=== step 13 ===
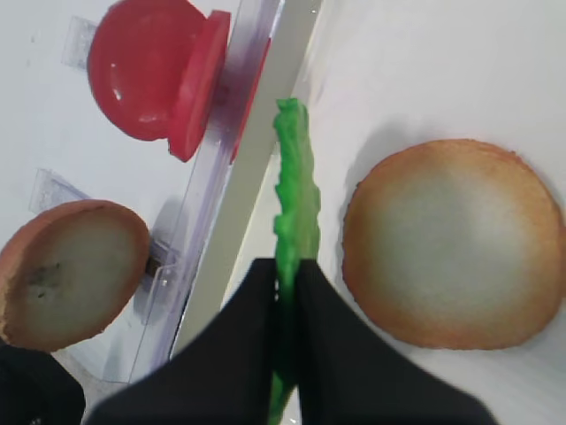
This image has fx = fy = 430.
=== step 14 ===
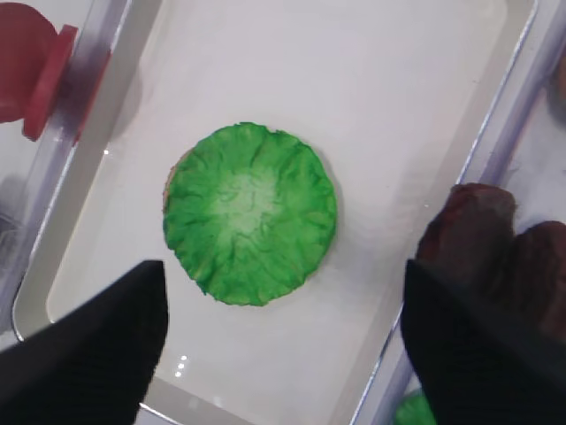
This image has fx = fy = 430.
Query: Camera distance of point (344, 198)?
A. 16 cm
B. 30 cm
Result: B.
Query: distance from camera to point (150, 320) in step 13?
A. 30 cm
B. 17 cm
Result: A.
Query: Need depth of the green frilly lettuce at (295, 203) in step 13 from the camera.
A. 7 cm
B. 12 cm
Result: B.
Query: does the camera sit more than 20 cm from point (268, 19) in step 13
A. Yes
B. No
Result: A.
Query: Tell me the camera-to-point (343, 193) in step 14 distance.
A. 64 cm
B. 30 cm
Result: B.
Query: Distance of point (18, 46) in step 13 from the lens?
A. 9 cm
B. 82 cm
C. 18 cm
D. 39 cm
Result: D.
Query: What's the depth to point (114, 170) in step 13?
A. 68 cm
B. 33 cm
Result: B.
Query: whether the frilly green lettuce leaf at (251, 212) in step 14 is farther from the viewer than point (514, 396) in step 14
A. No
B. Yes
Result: B.
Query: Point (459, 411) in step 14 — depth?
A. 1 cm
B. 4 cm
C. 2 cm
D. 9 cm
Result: D.
